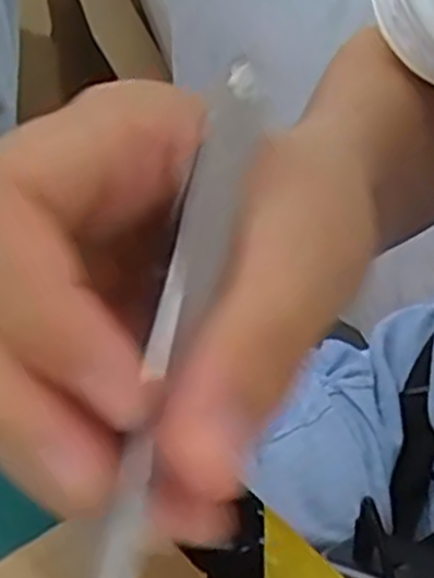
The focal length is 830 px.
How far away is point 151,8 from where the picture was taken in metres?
1.575

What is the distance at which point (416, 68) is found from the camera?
1.016ft

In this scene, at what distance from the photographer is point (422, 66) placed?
304 millimetres

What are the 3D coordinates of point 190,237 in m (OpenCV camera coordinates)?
(-0.005, -0.009, 0.149)

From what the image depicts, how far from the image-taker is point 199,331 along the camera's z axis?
0.458 feet

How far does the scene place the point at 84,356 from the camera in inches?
5.01

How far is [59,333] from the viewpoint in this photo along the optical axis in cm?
12.6

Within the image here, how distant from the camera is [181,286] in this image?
0.143 m

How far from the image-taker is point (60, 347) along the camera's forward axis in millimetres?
126

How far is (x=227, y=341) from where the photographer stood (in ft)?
0.455
